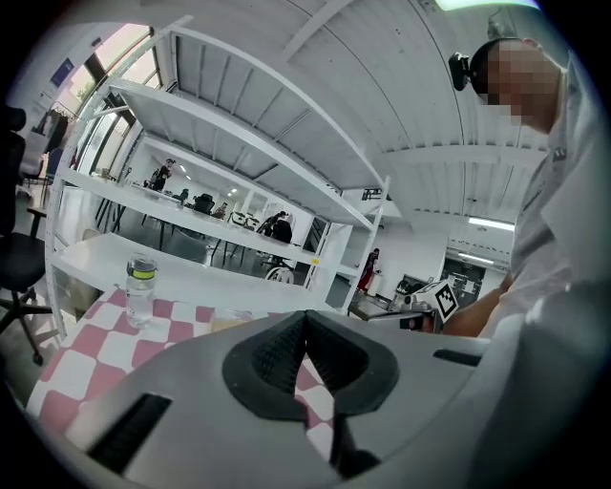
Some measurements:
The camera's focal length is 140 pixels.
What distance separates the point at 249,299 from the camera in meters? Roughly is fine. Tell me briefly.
0.8 metres or so.
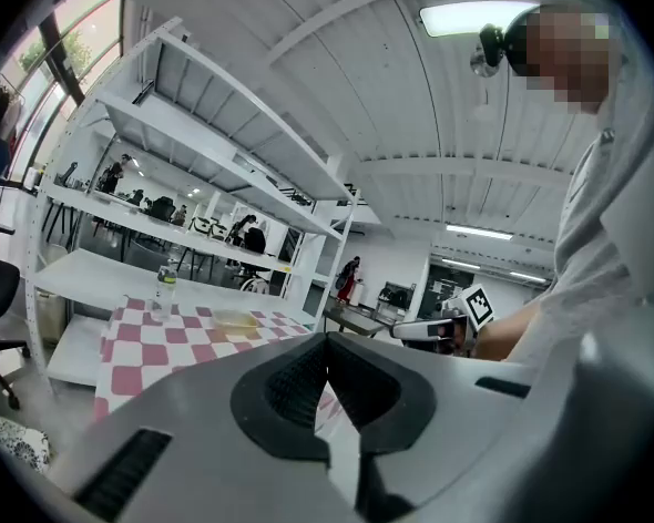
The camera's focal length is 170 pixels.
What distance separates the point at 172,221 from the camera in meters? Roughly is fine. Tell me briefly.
3.0 metres or so.
